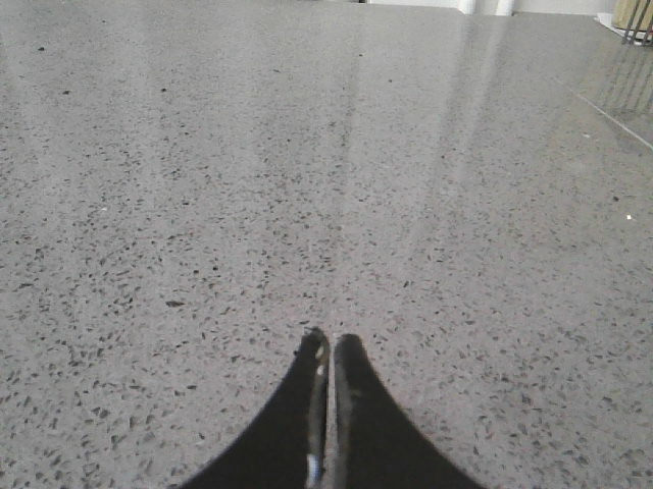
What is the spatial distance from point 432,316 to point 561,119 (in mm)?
245

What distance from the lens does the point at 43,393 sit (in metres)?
0.152

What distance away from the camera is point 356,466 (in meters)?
0.067

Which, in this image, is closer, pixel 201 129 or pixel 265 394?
pixel 265 394

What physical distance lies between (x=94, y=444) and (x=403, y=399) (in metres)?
0.092

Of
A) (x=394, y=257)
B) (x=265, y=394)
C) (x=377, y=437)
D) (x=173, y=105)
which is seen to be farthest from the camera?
(x=173, y=105)

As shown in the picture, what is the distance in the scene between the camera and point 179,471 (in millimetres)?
137

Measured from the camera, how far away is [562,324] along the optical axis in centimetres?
19.5

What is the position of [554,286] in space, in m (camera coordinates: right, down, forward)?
(0.095, 0.023, 0.213)

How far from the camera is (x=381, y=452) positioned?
7.0 centimetres

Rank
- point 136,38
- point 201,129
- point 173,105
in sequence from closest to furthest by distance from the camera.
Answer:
point 201,129 → point 173,105 → point 136,38

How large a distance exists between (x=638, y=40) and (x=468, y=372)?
0.581 meters

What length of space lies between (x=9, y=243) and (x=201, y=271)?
7.9 centimetres

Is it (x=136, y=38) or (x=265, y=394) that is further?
(x=136, y=38)

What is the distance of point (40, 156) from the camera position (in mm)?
261

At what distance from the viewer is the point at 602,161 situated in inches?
12.45

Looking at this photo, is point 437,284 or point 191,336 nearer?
point 191,336

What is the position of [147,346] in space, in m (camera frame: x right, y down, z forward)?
(-0.062, 0.038, 0.170)

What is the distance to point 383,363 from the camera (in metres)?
0.173

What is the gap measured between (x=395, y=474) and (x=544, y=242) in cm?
19.9

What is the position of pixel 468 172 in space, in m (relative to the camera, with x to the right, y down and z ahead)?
(0.080, -0.035, 0.290)

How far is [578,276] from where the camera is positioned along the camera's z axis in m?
0.220

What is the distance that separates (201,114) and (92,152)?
2.96 inches
